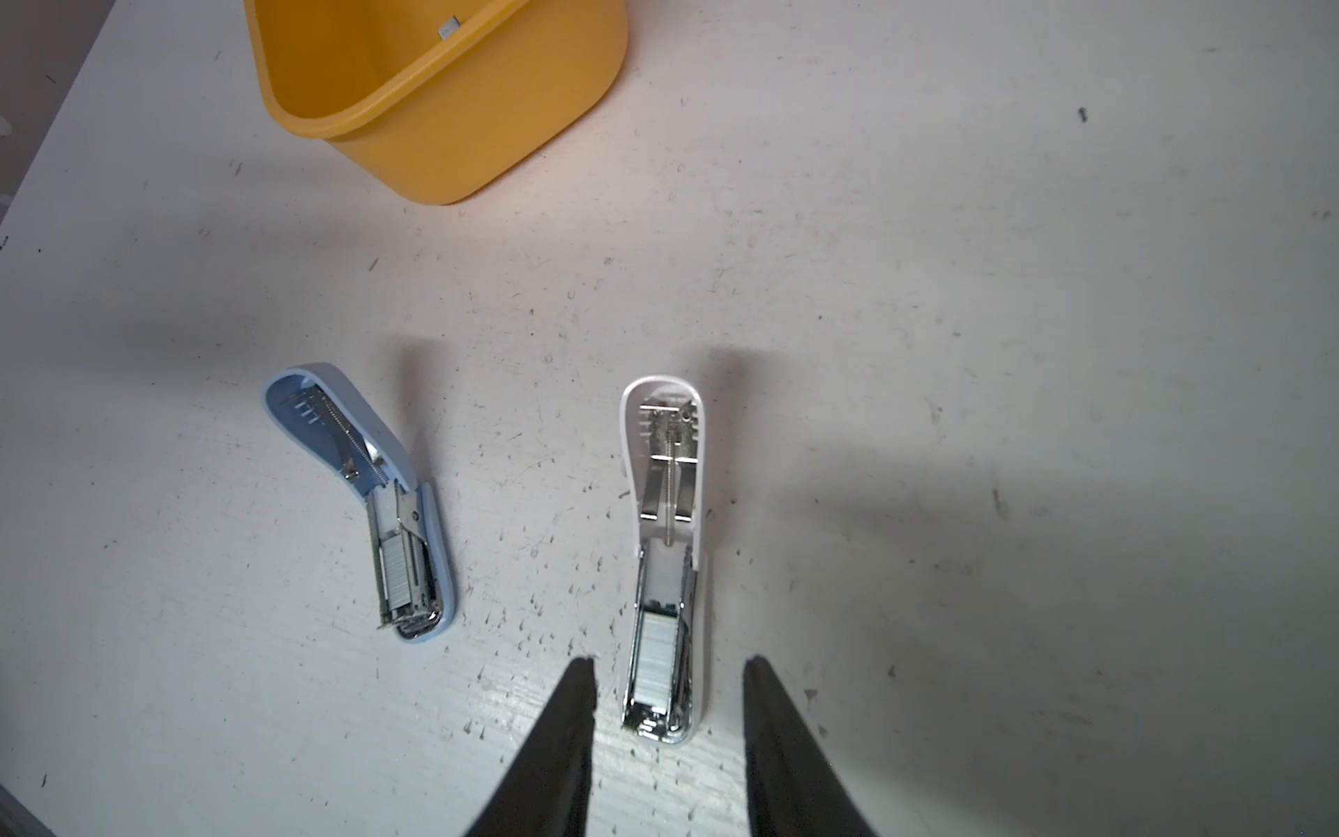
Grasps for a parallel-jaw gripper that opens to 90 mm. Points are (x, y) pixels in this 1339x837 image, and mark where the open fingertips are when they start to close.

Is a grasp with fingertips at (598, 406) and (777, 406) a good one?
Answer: Yes

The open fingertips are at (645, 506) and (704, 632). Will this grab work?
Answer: No

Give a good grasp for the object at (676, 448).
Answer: [[614, 559], [736, 572]]

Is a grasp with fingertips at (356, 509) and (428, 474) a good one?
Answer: Yes

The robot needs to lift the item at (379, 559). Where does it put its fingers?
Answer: [[362, 532], [448, 491]]

